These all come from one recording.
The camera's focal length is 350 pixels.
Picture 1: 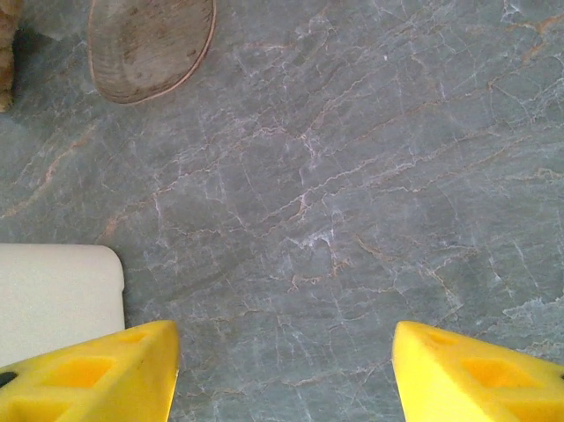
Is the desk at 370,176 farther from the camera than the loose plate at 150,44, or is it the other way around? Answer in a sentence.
The farther one is the loose plate.

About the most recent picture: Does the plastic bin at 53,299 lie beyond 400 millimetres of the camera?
No.

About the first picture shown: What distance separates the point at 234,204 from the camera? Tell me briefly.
Roughly 268 millimetres.

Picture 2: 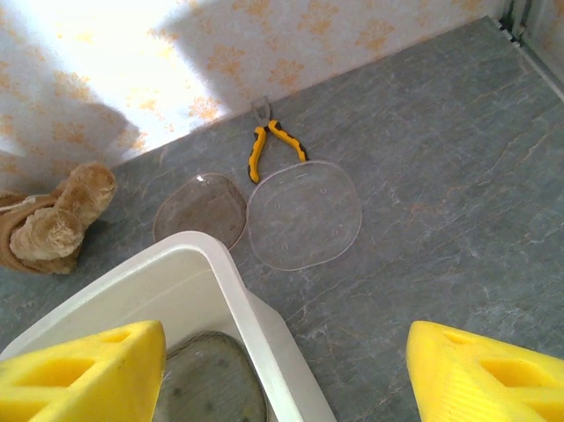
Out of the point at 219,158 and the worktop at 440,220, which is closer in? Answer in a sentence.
I'd say the worktop at 440,220.

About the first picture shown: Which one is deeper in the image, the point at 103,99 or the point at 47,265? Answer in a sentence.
It would be the point at 103,99.

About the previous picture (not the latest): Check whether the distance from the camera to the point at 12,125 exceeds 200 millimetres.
Yes.

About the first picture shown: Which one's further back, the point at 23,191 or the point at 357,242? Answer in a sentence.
I'd go with the point at 23,191.

